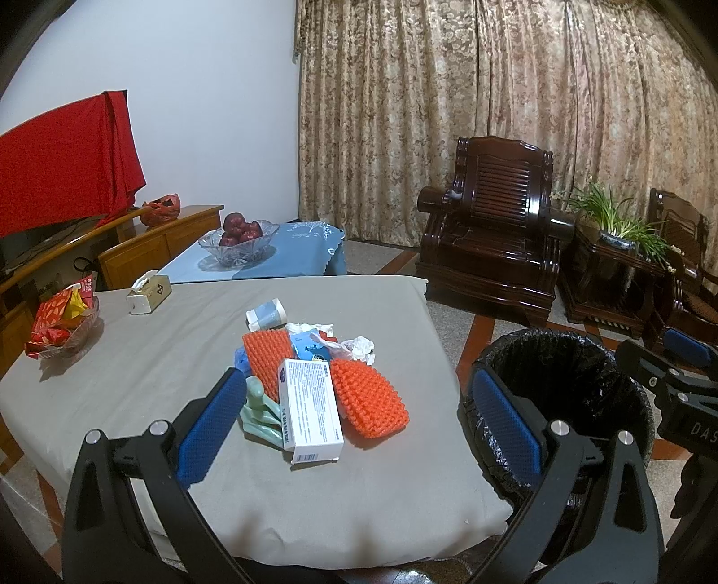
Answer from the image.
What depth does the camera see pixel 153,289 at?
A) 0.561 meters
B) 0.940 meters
A

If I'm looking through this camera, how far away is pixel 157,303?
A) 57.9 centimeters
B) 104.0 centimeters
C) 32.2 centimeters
A

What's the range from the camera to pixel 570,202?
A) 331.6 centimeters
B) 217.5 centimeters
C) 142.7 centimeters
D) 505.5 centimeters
C

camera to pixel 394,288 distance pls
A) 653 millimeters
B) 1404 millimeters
A

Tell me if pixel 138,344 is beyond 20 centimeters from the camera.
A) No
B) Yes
B

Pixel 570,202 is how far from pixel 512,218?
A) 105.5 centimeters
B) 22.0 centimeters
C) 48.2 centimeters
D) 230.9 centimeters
C

